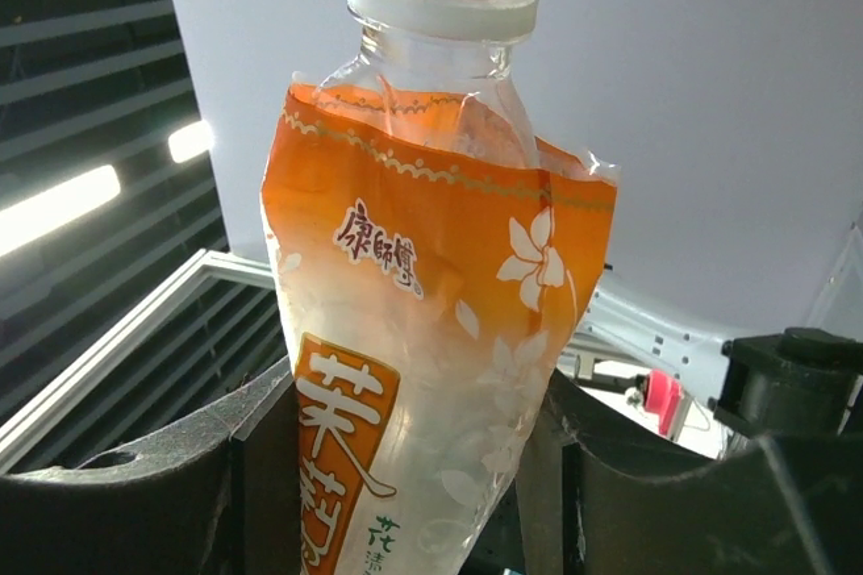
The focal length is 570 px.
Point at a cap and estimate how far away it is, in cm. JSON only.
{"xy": [447, 1], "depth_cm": 8.4}
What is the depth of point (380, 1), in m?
0.085
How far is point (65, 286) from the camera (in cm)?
218.1
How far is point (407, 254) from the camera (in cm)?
9.0
